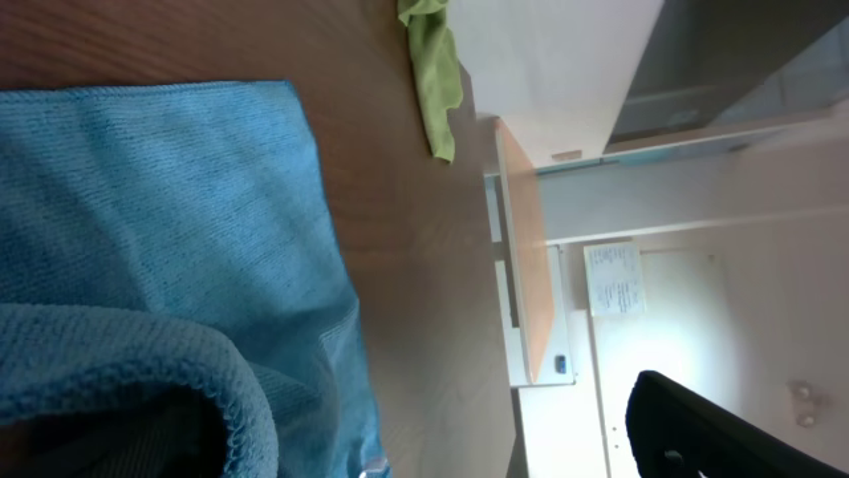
How far forward is the cloth at pixel [175, 284], measured from the fingertips along where the gripper points? 8.6 cm
Compute the lateral displacement of the cloth at pixel [175, 284] from the center of the fingertips. left 10.8 cm
